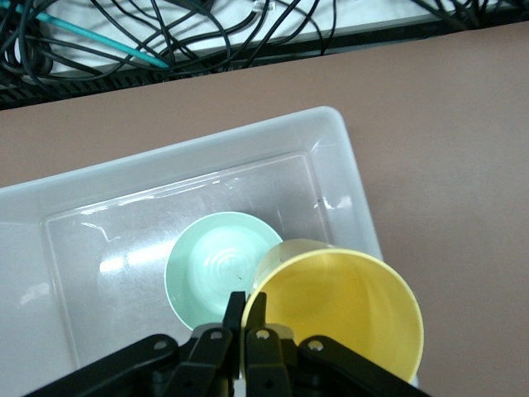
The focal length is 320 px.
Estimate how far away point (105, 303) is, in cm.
33.5
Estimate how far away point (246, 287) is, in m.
0.34
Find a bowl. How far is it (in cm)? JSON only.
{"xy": [212, 265], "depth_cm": 34.2}
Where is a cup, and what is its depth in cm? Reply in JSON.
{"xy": [339, 310], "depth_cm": 19.7}
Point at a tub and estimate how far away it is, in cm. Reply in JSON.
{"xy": [347, 165], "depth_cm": 25.9}
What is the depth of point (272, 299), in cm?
20.3
